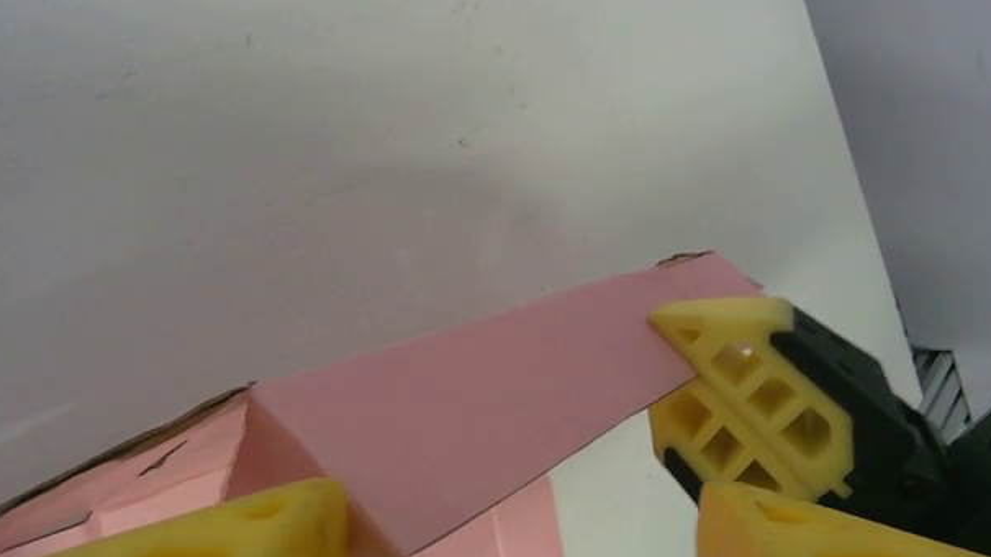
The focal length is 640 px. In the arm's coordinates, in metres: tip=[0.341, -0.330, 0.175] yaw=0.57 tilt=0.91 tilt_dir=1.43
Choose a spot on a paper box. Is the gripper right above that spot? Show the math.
Paper box: at (482, 403)
Spot straight below the gripper: (471, 499)
Offset right in the picture ≈ 0.007 m
Offset up in the picture ≈ 0.015 m
Picture right, in the arm's axes = (cos(yaw), sin(yaw)) = (cos(0.57), sin(0.57)) = (0.842, 0.540)
Picture up, in the arm's axes = (-sin(yaw), cos(yaw)) = (-0.540, 0.842)
Move = offset right * picture right + offset up * picture up = 0.007 * (0.842, 0.540) + 0.015 * (-0.540, 0.842) = (-0.002, 0.016) m
Target = tip + move = (0.341, -0.330) + (-0.002, 0.016) = (0.339, -0.314) m
Length of the move = sqrt((-0.002)^2 + 0.016^2) = 0.016 m
Lined up (within 0.02 m)? 0.016 < 0.02, so yes
